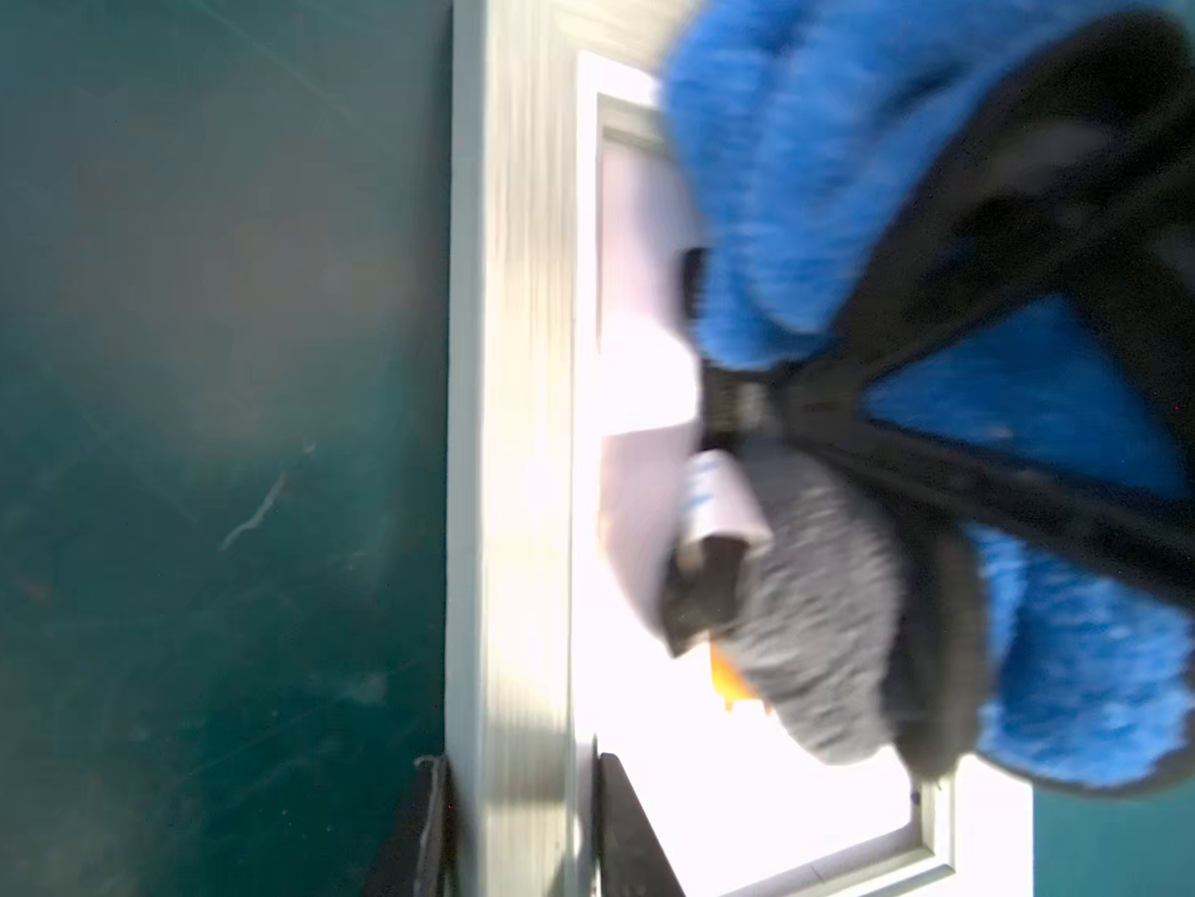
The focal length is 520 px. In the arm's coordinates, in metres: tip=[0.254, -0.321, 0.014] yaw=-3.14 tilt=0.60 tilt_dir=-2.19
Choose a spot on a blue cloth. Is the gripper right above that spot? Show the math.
Blue cloth: at (830, 164)
Spot straight below the gripper: (521, 743)
Error right in the image: about 0.033 m
Error up in the image: about 0.088 m
Image right, in the arm's axes = (cos(yaw), sin(yaw)) = (cos(-3.14), sin(-3.14)) = (-1.000, -0.002)
Image up, in the arm's axes = (-sin(yaw), cos(yaw)) = (0.002, -1.000)
Move = error right * image right + error up * image up = 0.033 * (-1.000, -0.002) + 0.088 * (0.002, -1.000) = (-0.033, -0.088) m
Target = tip + move = (0.254, -0.321) + (-0.033, -0.088) = (0.221, -0.409) m
Distance to move = sqrt((-0.033)^2 + (-0.088)^2) = 0.094 m
Lined up (within 0.02 m)? 0.094 >= 0.02, so no
